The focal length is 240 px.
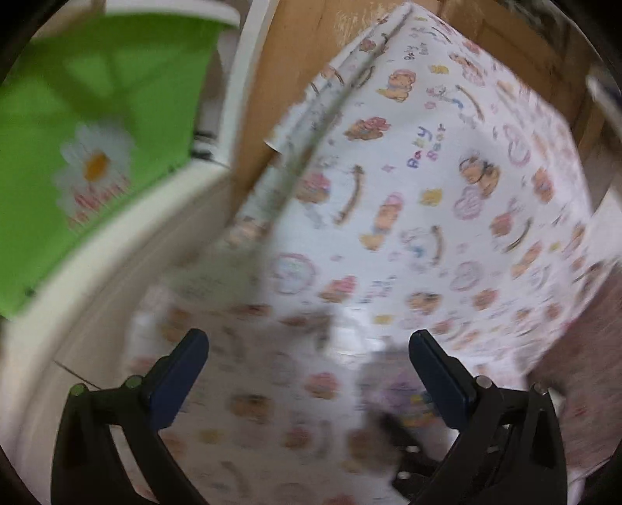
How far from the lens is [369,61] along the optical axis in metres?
0.213

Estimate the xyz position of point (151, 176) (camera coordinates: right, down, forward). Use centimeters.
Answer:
(-22.8, -12.3, 27.3)

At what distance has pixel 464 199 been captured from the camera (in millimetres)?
154

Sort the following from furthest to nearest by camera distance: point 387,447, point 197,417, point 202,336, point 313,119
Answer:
point 313,119 > point 387,447 > point 197,417 > point 202,336

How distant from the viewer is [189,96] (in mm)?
243

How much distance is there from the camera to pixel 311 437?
173 millimetres

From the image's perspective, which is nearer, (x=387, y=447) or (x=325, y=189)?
(x=325, y=189)

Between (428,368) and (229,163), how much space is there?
42.5cm

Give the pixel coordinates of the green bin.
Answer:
(78, 128)

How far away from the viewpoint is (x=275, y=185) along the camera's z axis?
0.323m

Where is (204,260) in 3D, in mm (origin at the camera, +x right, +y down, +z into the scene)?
(-97, -1, 205)

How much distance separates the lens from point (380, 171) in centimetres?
14.2

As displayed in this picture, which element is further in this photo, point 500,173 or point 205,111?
point 205,111

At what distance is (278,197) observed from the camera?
32.0 centimetres

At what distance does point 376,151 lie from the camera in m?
0.138

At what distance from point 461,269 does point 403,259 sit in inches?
2.46

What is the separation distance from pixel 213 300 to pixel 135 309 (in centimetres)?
20.0

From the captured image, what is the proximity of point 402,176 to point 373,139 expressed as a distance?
32 mm
